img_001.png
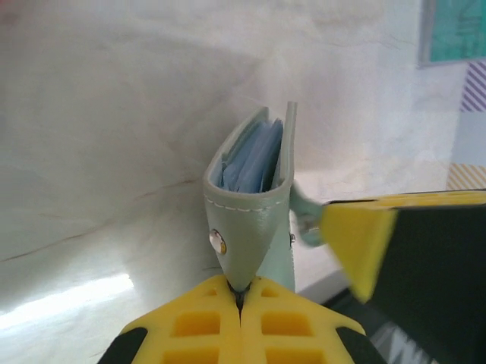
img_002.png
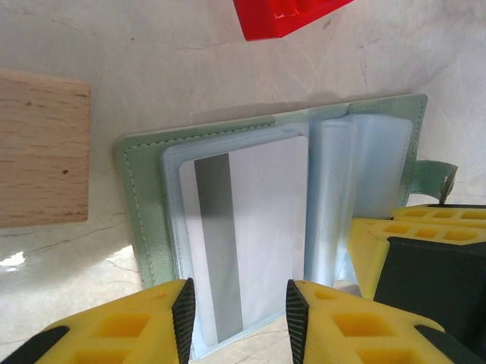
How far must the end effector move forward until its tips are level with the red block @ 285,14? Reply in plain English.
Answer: The approach-axis offset between the TCP and the red block @ 285,14 is 0.031 metres.
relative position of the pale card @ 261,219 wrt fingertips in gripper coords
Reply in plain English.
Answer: Expressed in the hand's own frame, the displacement to the pale card @ 261,219 is 0.009 metres right, 0.005 metres up and 0.035 metres forward.
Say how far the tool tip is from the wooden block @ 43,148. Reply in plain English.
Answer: The distance separating the wooden block @ 43,148 from the fingertips is 0.067 metres.
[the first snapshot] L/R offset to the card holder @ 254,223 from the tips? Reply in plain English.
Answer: The left/right gap between the gripper fingers and the card holder @ 254,223 measures 0.003 metres right.
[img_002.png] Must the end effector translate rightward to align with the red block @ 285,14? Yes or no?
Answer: Yes.
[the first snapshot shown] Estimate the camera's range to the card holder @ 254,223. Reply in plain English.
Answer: Looking through the camera, the card holder @ 254,223 is about 0.072 metres away.
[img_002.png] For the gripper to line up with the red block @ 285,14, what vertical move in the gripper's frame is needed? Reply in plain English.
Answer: On the wrist cam picture, the red block @ 285,14 is away from where the fingers aim, vertically, by 0.079 metres up.
